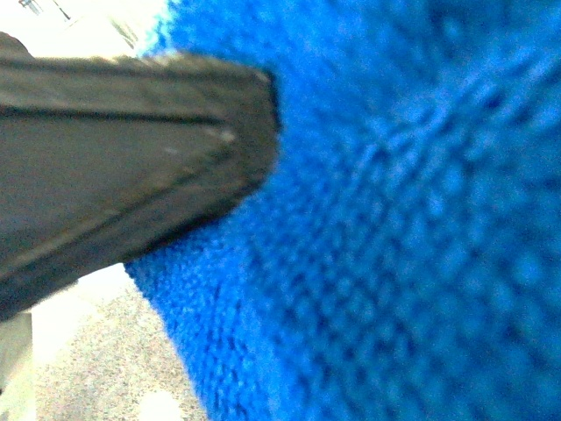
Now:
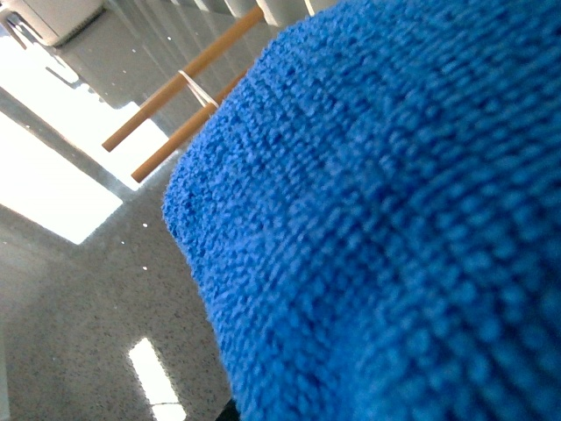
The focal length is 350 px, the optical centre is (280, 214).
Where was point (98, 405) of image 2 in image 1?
out of view
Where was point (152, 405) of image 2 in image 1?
out of view
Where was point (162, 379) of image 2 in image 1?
out of view
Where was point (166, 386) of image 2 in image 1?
out of view
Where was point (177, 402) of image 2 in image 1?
out of view
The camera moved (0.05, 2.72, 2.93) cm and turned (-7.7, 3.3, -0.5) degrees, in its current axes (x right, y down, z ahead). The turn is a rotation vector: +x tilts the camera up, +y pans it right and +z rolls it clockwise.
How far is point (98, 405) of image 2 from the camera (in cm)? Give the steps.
Same point in image 1: out of view, so can't triangulate
Estimated depth ~ 36.6 cm
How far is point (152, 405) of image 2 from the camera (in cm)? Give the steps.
Same point in image 1: out of view, so can't triangulate
Estimated depth ~ 34.1 cm
